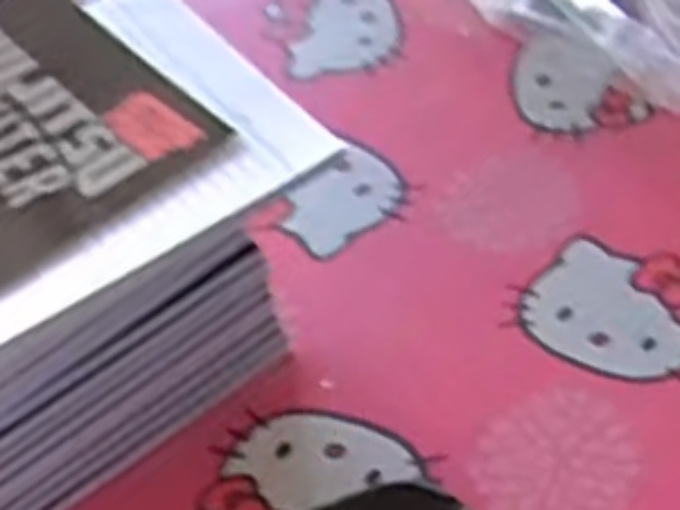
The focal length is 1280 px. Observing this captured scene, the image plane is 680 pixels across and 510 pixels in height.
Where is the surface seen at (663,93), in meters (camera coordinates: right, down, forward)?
(0.160, -0.080, 0.620)

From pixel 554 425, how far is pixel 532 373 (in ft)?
0.091

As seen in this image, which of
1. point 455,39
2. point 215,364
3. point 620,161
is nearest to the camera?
point 215,364

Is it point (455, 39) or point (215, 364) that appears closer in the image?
point (215, 364)

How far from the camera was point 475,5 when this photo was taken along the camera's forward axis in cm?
68.6

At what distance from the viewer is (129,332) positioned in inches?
19.79

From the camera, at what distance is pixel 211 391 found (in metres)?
0.535

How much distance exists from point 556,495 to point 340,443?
90 millimetres

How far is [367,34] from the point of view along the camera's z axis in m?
0.688

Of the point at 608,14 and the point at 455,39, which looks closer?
the point at 608,14

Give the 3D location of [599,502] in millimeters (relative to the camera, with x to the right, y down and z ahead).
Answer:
(100, 96, 489)

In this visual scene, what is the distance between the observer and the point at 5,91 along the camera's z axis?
503mm

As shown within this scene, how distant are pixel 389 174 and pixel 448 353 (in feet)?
0.356

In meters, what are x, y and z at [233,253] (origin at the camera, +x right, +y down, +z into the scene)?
(-0.043, -0.001, 0.520)

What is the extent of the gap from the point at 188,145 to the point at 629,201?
21.9 cm

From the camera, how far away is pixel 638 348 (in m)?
0.535

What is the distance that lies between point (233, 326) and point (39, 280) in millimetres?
112

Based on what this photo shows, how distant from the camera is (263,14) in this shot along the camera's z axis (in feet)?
2.332

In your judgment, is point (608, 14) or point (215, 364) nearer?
point (215, 364)

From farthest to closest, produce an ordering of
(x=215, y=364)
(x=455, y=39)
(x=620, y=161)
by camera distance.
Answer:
(x=455, y=39) → (x=620, y=161) → (x=215, y=364)

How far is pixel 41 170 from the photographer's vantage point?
1.562ft

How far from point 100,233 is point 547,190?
0.233 meters

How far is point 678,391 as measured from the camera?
518 millimetres
